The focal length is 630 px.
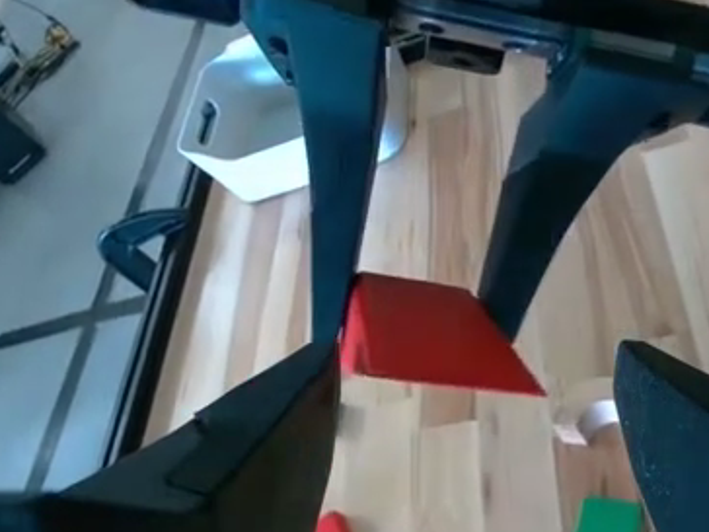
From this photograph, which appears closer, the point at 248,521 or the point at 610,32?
the point at 248,521

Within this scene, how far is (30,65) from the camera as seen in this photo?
3.958 m

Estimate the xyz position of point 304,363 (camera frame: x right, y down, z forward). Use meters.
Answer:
(-0.007, 0.014, 0.094)

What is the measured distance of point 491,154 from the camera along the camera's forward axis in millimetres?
502

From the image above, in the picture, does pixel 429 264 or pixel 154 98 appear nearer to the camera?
pixel 429 264

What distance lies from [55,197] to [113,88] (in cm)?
72.8

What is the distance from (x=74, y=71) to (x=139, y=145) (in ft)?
4.102

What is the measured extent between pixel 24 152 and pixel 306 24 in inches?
142.42

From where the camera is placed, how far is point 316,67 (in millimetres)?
116

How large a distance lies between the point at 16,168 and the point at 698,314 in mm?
3538

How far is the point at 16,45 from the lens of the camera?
13.716 ft

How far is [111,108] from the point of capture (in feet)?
10.724

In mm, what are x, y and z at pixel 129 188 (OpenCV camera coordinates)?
(-914, -322, 2726)

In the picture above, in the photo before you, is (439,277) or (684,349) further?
(439,277)

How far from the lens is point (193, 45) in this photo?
3229 millimetres

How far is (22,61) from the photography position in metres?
4.011

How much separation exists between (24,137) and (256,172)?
315.5 centimetres

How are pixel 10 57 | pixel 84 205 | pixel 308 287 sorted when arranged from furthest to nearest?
pixel 10 57, pixel 84 205, pixel 308 287

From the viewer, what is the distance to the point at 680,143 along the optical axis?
416 millimetres

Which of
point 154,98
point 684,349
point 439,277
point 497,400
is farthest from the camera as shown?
point 154,98

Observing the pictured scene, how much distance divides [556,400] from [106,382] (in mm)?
1946

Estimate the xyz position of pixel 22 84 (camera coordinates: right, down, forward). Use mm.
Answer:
(-1929, -1065, 3937)

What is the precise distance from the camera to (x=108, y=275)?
7.961 feet
